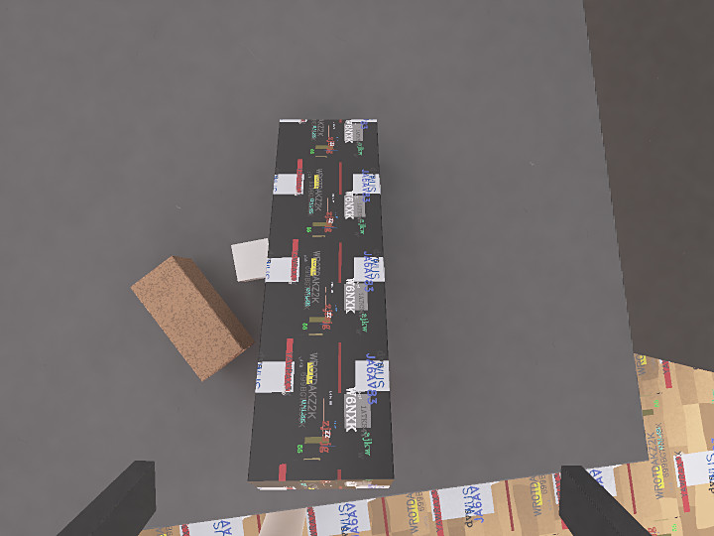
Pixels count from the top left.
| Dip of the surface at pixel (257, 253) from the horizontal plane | 0 deg |
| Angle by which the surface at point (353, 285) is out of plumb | 62 deg |
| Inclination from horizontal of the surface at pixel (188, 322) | 0 deg |
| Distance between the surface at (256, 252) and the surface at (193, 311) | 6 cm |
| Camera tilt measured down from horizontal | 88 deg |
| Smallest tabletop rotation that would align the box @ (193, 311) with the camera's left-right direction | 52 deg |
